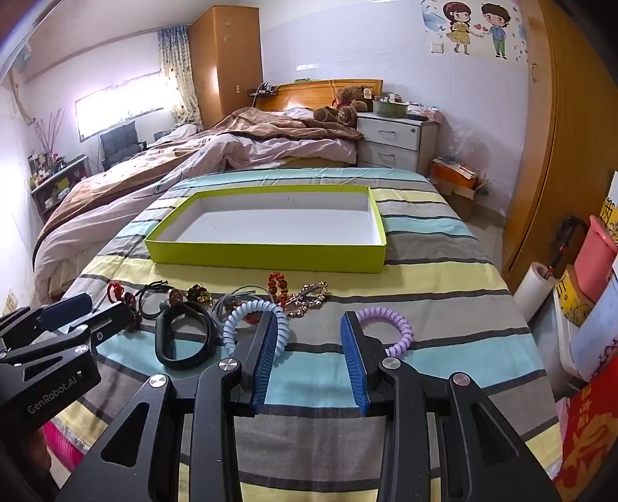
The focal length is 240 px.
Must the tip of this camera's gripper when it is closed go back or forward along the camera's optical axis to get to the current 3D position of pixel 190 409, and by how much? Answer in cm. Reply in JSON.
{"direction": "back", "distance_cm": 6.7}

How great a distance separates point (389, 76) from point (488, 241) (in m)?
1.344

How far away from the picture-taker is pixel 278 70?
1.906m

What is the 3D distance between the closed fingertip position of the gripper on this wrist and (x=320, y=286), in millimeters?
81

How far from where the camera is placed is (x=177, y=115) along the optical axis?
218.6cm

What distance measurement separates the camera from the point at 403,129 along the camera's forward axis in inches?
41.32

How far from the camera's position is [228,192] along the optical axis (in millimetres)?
355

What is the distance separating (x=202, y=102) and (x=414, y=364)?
3.073 meters

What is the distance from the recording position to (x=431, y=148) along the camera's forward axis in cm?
122.0

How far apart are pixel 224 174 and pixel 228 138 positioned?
17.84 inches

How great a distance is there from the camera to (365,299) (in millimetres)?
206

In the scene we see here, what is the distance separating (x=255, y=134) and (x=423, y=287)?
1.079 metres

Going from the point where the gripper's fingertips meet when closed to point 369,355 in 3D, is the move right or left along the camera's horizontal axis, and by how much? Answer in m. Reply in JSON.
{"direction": "right", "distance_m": 0.022}

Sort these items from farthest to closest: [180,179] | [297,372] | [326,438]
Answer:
1. [180,179]
2. [297,372]
3. [326,438]

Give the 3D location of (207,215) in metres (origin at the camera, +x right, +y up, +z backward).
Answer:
(-0.158, 0.069, -0.350)

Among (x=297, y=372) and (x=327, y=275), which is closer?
(x=297, y=372)

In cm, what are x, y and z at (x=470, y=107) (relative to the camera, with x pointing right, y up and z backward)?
(105.2, 98.2, -102.1)

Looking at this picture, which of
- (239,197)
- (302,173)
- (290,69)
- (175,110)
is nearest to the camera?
(239,197)

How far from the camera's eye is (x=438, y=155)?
1310 millimetres

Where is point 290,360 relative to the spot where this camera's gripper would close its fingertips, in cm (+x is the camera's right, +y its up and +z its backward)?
(-1.3, -3.7, -3.2)

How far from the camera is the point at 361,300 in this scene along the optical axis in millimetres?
206

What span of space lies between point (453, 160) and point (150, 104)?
3.198m

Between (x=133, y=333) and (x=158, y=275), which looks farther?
(x=158, y=275)

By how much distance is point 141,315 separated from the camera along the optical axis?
7.68 inches

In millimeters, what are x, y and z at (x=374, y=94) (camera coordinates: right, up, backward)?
(474, 1167, -1339)

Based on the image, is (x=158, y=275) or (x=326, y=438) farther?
(x=158, y=275)

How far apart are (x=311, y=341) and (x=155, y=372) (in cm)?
13.1
